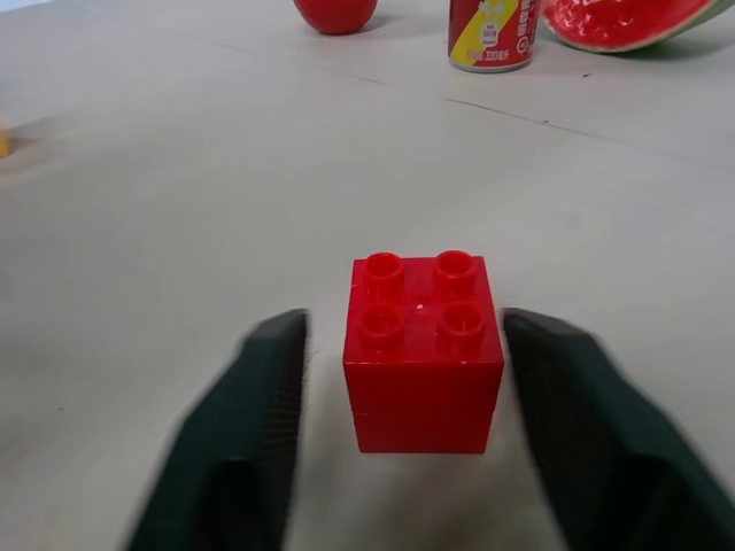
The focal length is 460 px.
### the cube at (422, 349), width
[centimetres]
~3 cm

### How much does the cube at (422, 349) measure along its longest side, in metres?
~0.05 m

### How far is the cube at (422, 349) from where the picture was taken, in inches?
~4 in

